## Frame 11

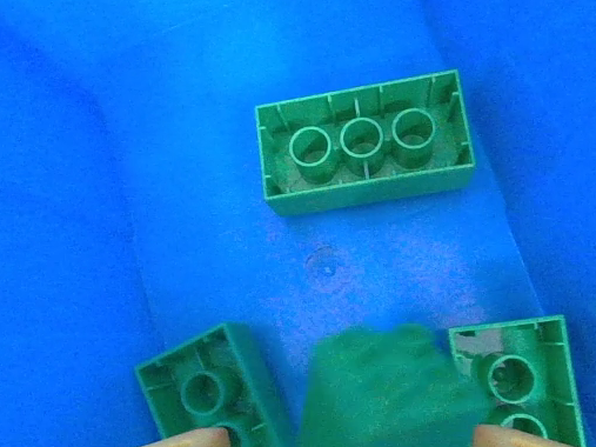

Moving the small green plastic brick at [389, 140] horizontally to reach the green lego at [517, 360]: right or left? Right
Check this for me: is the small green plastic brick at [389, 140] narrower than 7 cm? Yep
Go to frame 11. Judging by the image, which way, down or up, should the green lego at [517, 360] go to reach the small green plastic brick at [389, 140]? Up
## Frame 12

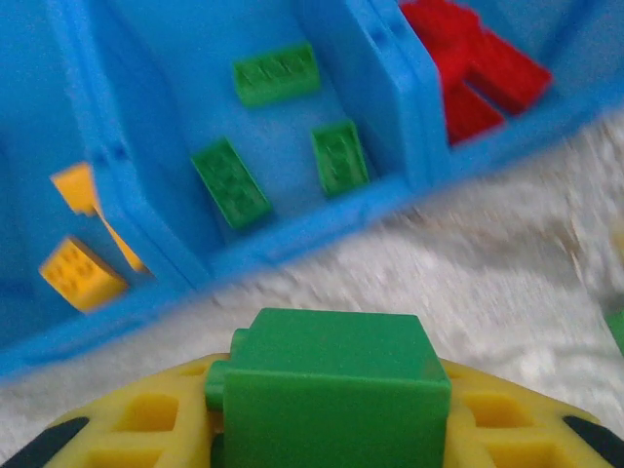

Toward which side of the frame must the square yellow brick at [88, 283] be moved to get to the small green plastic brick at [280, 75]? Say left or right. Right
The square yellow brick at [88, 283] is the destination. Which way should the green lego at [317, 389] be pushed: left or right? Left
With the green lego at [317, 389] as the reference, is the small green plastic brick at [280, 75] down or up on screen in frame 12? Up
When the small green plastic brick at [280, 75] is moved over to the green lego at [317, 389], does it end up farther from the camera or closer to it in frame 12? Closer
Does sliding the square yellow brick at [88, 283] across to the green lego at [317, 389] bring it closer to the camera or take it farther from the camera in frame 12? Closer
